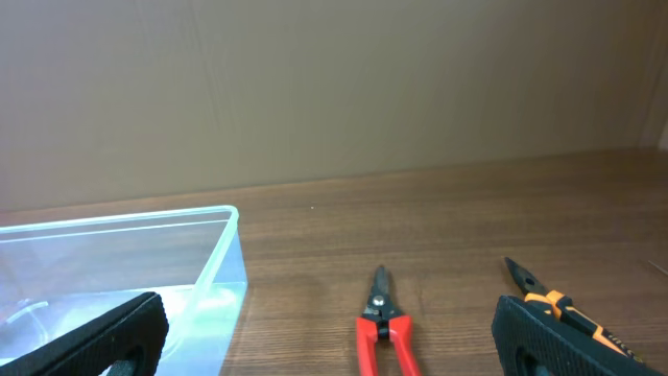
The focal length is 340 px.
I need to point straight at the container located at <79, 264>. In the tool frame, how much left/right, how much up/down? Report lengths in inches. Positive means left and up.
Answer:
[+11.0, -6.4]
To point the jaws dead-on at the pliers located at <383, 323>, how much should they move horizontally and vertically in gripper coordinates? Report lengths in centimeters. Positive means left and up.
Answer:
[-4.6, -16.7]
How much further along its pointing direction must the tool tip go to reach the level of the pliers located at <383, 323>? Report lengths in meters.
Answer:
0.155
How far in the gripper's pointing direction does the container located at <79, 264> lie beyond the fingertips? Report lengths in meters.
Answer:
0.229
